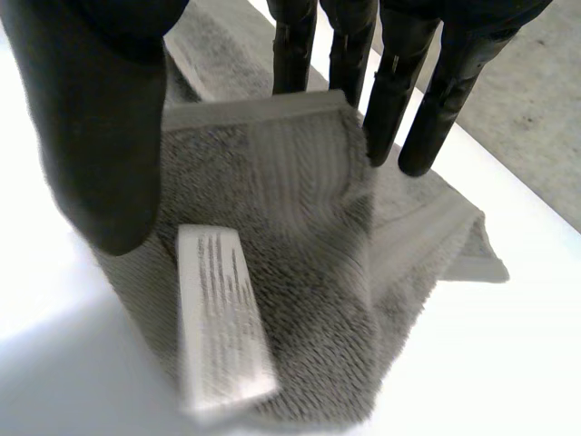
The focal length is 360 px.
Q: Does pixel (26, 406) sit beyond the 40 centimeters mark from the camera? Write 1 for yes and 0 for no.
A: 0
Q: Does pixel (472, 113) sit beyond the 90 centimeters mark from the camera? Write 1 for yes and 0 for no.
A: 0
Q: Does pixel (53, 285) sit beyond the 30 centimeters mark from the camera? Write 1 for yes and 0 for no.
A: 0
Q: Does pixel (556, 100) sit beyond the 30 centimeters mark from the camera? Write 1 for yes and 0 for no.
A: 1
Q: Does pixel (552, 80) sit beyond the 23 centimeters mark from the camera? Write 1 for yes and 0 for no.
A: 1
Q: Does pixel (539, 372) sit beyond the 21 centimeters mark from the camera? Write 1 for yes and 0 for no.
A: 1
